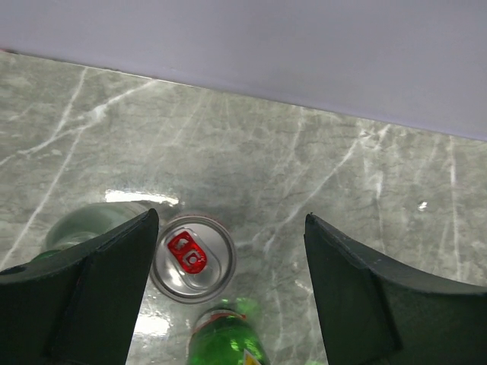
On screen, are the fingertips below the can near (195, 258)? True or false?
False.

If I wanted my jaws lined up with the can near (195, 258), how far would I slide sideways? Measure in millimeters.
Best guess: 21 mm left.

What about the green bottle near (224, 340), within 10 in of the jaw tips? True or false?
True.

